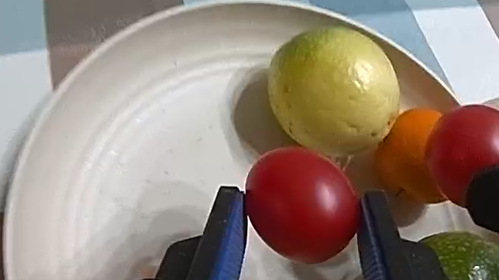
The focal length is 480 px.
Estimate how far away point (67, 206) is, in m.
0.139
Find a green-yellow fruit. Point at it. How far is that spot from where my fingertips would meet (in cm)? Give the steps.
Where the fingertips would meet: at (301, 204), depth ≈ 13.1 cm
Green-yellow fruit: at (334, 92), depth ≈ 16.2 cm
Forward = object depth - fingertip depth = 16.2 - 13.1 = 3.1 cm
Right of the fingertips ≈ 1.1 cm
Down from the fingertips ≈ -3.1 cm
Distance = √(forward² + right² + down²) = √(3.1² + 1.1² + (-3.1)²) = 4.5 cm
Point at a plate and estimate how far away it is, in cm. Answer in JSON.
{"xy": [161, 116], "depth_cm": 17.2}
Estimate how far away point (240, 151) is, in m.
0.181
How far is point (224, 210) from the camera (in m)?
0.108
